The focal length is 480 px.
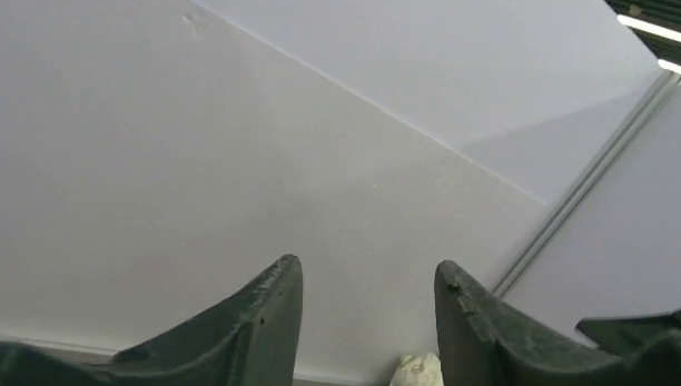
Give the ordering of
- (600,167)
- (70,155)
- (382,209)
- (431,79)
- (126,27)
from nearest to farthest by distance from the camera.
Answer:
(126,27) → (70,155) → (431,79) → (382,209) → (600,167)

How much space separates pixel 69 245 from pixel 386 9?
1.922 feet

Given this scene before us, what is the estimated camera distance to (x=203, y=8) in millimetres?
638

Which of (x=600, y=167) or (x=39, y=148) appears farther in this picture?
(x=600, y=167)

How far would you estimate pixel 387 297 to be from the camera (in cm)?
101.7

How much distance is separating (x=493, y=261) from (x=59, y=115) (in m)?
0.868

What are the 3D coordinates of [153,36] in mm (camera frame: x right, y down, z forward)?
(-239, -201, 637)

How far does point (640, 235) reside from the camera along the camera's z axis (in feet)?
2.924

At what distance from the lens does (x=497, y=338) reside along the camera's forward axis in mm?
77

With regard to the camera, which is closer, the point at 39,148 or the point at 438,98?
the point at 39,148

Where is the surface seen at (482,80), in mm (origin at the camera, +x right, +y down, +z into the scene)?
(247, -194, 822)

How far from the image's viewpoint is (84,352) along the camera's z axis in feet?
2.663

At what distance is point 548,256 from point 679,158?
0.325 metres

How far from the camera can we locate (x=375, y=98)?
0.778 m

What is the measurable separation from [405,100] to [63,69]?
48.4cm

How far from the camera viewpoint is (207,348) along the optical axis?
0.075 meters

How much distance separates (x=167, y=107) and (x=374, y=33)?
31.6 cm

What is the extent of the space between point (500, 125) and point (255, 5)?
485 mm

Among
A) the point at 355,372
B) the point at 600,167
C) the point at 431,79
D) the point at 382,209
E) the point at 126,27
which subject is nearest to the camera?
the point at 126,27

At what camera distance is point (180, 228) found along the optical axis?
0.783 metres

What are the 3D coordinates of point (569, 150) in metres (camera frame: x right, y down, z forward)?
(0.476, -0.088, 0.969)

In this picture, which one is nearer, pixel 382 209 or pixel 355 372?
pixel 382 209

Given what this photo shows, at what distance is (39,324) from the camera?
2.574 ft
